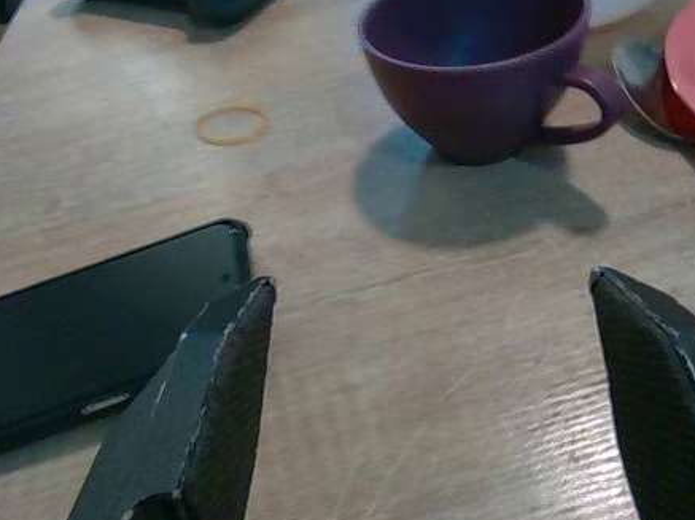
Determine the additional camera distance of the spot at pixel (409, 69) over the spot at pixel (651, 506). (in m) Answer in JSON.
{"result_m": 0.170}
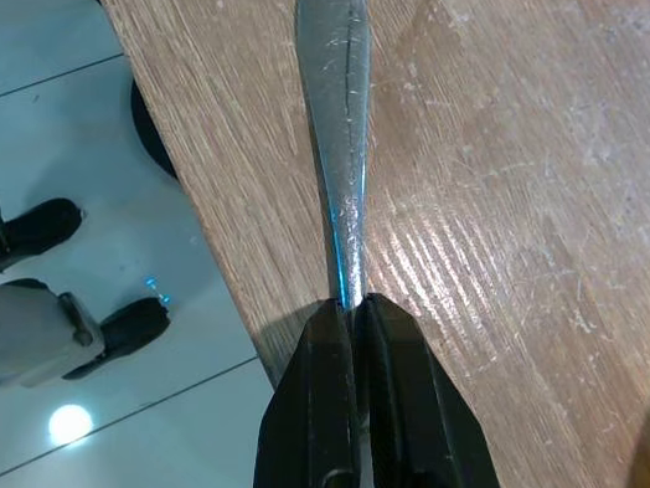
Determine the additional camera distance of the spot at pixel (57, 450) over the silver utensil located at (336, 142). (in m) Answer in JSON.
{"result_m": 0.556}
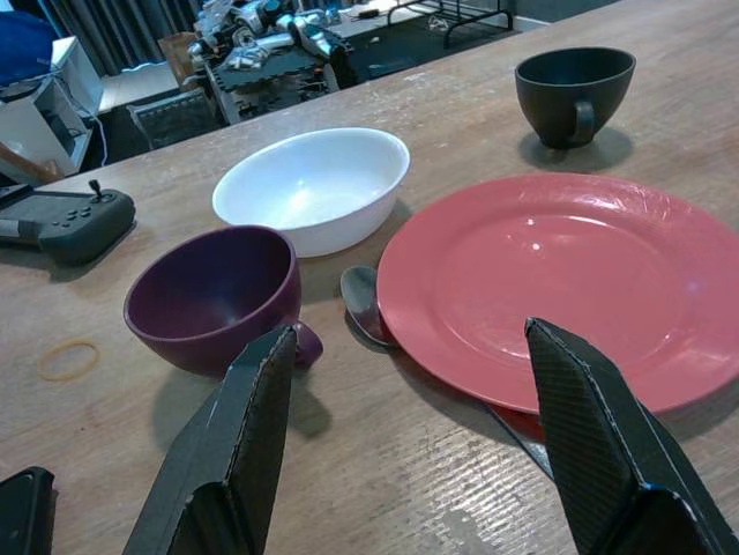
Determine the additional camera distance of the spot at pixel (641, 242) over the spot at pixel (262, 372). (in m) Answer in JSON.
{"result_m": 0.214}
